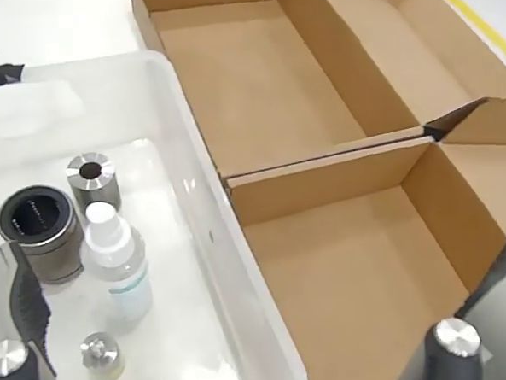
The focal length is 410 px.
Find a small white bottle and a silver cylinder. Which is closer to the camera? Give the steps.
Small white bottle: pixel (113, 250), depth ≈ 23.1 cm
Silver cylinder: pixel (90, 175), depth ≈ 34.2 cm
Depths: 23.1 < 34.2
Closer to the camera: small white bottle
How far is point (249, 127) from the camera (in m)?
0.440
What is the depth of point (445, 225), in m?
0.386
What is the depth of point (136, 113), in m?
0.383
